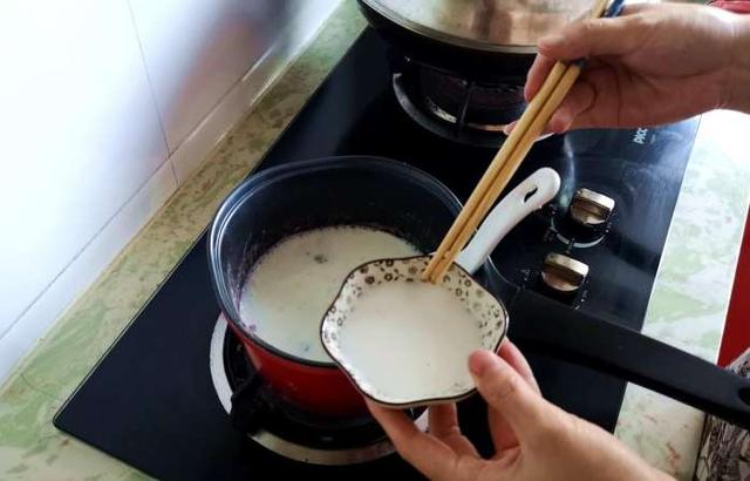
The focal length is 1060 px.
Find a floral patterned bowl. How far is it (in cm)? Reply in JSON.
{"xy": [410, 331], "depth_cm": 62.9}
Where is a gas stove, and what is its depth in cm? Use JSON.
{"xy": [547, 256], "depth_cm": 76.6}
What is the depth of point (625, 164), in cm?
85.5
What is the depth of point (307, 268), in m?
0.737
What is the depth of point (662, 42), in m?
0.713
